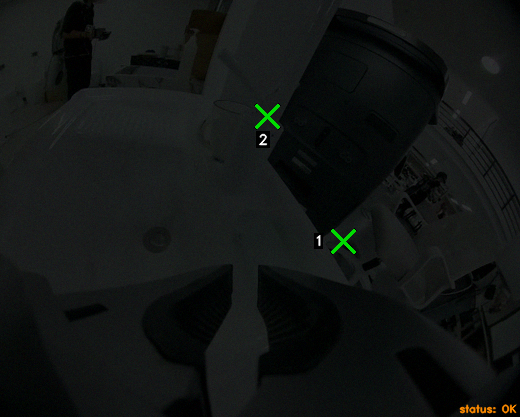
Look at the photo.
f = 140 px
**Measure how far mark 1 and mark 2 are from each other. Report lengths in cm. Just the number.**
127.2

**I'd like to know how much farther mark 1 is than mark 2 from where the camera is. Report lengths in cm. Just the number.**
99.6

